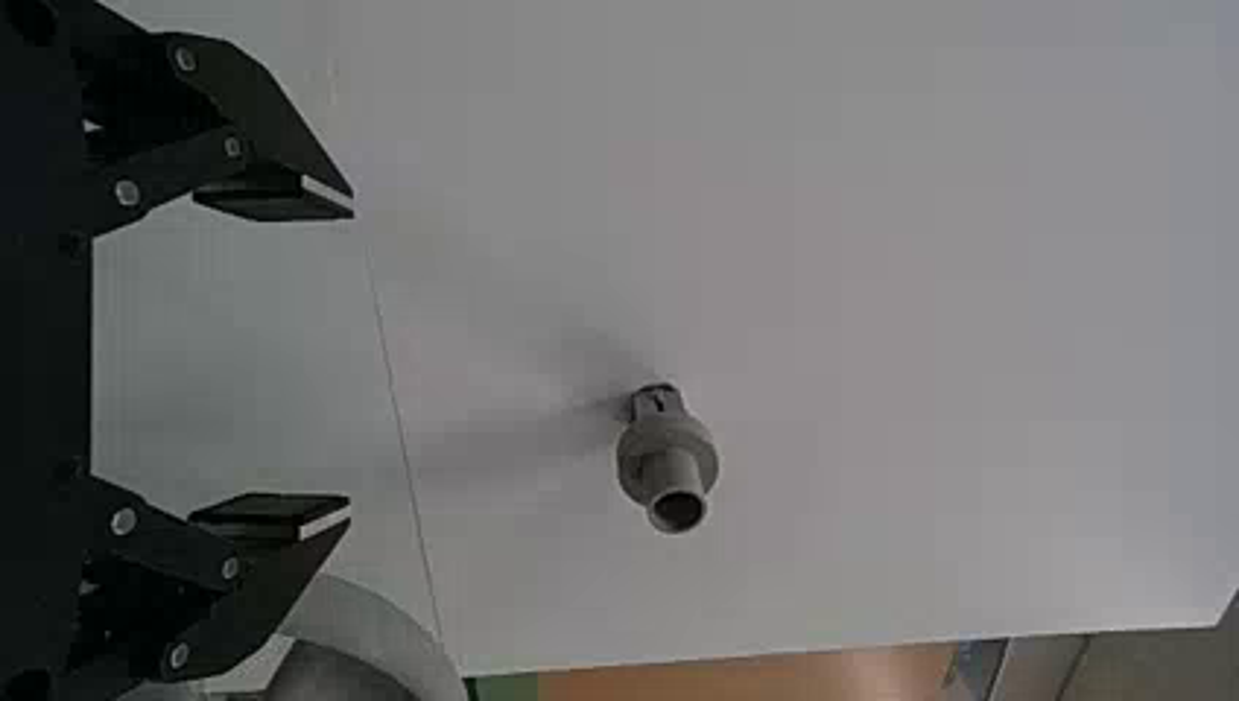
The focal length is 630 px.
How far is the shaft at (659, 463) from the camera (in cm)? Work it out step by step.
Real size ≈ 6.7 cm
Edges: (622, 490), (705, 430)
Apparent size = √((705 − 622)² + (490 − 430)²) = 102 px
Distance from the camera = focal length × real size / apparent size = 630 × 6.7 / 102 = 41.4 cm
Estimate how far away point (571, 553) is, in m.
0.547
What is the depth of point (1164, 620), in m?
0.639
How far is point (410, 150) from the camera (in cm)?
39.4
